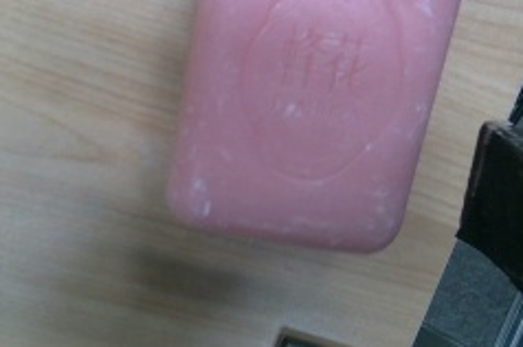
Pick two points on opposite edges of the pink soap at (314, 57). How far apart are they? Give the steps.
Physical size ≈ 4.9 cm
Opposite edges: (194, 38), (437, 78)
Size in the image = √((437 - 194)² + (78 - 38)²) = 246 px
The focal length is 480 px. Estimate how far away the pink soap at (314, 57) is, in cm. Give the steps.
Distance = focal length × physical size / size in the image = 480 × 4.9 / 246 = 9.6 cm
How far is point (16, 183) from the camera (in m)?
0.128
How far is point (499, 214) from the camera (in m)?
0.082
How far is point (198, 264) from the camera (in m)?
0.133
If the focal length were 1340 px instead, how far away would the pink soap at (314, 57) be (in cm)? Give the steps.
Distance = focal length × physical size / size in the image = 1340 × 4.9 / 246 = 26.7 cm
